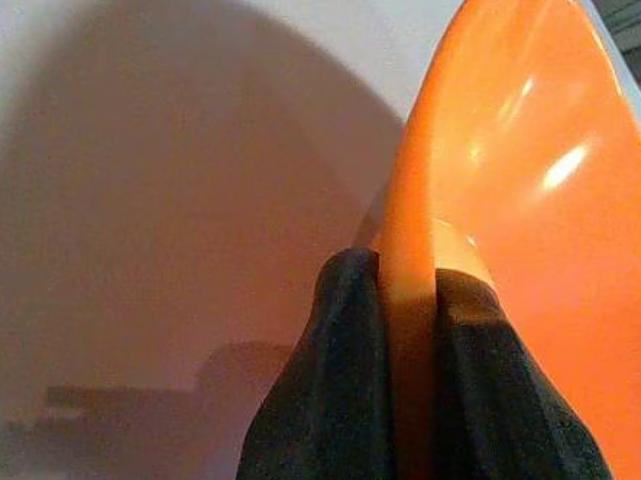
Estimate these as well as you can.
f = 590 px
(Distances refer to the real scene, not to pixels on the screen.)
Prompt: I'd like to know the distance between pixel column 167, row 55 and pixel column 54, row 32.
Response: 3cm

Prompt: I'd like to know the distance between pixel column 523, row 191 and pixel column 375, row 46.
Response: 8cm

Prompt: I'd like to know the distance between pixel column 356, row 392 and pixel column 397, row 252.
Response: 2cm

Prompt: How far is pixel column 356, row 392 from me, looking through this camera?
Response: 6cm

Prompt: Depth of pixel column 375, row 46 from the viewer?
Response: 23cm

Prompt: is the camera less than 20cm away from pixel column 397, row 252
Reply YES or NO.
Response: YES

